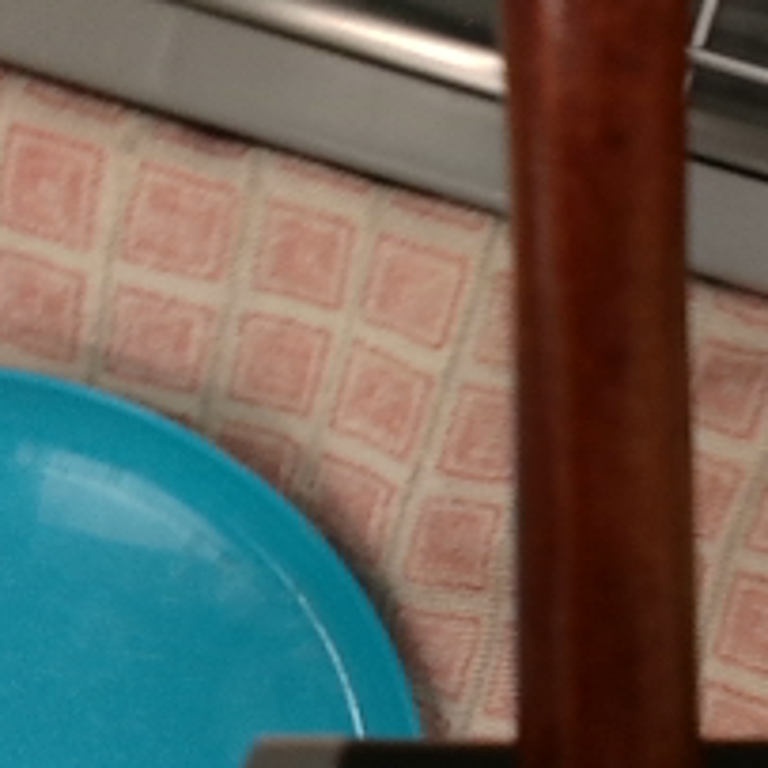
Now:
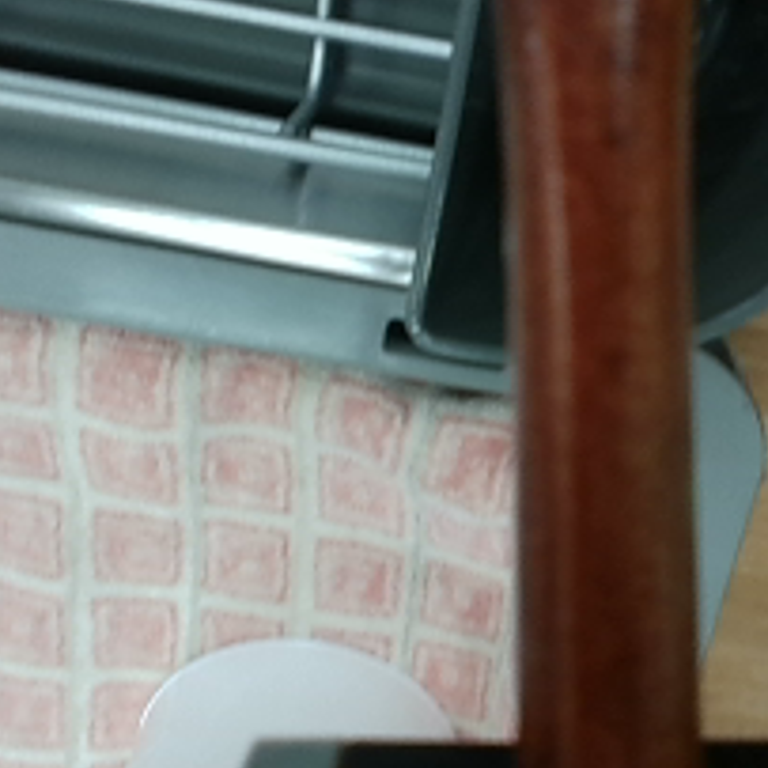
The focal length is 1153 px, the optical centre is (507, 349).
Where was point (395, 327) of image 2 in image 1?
out of view
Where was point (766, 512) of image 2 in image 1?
out of view
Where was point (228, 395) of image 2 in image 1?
out of view
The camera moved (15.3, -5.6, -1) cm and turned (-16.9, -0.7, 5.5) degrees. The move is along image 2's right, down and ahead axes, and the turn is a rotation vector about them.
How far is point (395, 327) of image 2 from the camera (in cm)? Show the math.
Same point in image 1: out of view, so can't triangulate
Depth by eye ≈ 18.6 cm
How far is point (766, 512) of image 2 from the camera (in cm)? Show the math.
Same point in image 1: out of view, so can't triangulate
Depth by eye ≈ 34.0 cm
